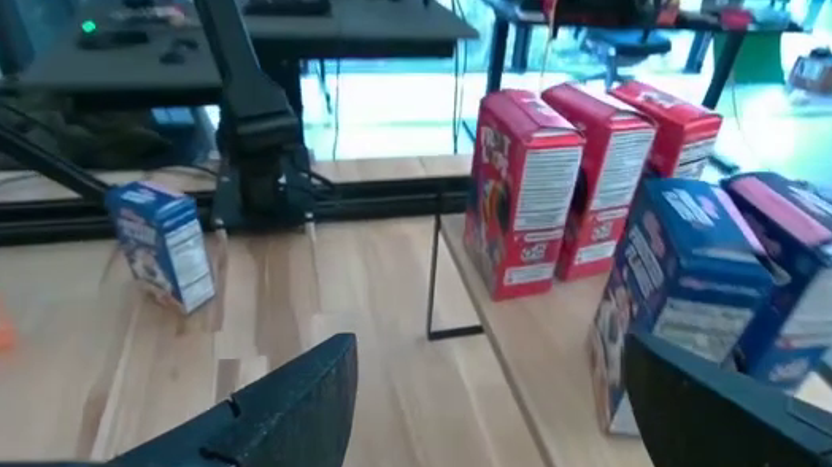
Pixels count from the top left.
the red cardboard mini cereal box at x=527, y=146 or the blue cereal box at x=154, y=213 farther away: the blue cereal box
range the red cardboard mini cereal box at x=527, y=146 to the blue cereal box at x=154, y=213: 35 cm
